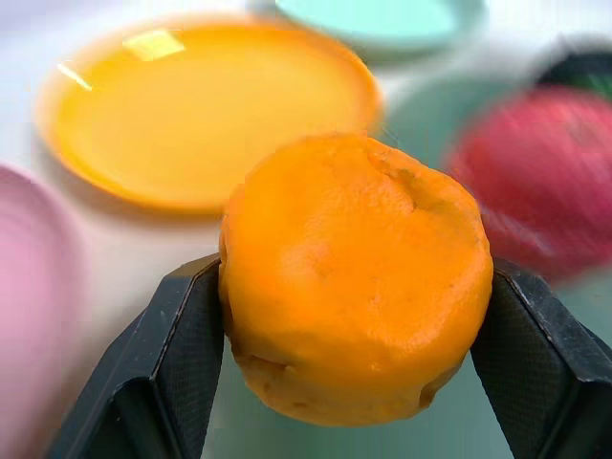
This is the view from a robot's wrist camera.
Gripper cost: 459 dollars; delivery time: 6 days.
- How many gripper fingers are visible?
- Two.
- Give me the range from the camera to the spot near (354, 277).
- Approximately 7.3 cm
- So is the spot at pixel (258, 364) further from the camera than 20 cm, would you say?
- Nope
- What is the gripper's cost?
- 459 dollars.
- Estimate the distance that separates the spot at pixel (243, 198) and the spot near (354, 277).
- Approximately 2.9 cm
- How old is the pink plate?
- Can't tell from the photo.
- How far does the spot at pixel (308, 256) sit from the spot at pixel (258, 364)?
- Approximately 2.5 cm
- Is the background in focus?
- No, the background is blurry.
